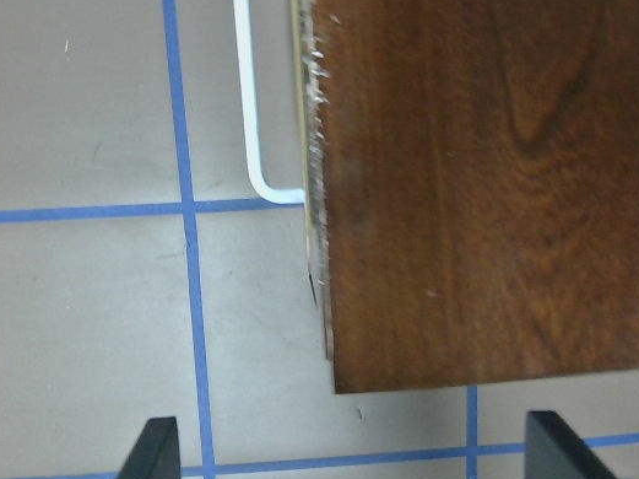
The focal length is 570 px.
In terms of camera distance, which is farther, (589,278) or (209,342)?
(209,342)

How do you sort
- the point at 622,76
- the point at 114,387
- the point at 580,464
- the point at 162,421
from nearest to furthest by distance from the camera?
the point at 580,464, the point at 162,421, the point at 622,76, the point at 114,387

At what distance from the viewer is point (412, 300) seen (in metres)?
0.28

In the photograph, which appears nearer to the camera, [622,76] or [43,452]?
[622,76]

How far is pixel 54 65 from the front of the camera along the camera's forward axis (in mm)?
441

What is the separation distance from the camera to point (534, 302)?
0.28 metres

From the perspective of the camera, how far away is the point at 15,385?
487 mm

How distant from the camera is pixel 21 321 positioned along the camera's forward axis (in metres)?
0.48

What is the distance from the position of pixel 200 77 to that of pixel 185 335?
217 mm

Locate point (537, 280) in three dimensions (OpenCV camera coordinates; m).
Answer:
(0.107, 0.020, 0.282)

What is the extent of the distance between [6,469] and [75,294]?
0.17m

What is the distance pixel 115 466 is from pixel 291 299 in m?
0.22

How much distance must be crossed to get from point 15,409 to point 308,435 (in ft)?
0.84

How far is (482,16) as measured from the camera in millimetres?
256

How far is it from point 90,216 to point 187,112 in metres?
0.12

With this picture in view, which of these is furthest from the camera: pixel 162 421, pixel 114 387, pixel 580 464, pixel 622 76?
pixel 114 387

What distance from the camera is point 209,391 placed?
503 millimetres

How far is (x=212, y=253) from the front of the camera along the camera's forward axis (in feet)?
1.57

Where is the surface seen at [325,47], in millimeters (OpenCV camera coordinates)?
(3, -86, 252)

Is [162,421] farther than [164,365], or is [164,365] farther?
[164,365]

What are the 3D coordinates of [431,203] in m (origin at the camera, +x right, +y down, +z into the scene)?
(0.053, -0.017, 0.270)

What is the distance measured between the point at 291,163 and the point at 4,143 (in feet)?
0.76

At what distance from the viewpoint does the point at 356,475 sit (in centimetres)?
53.1
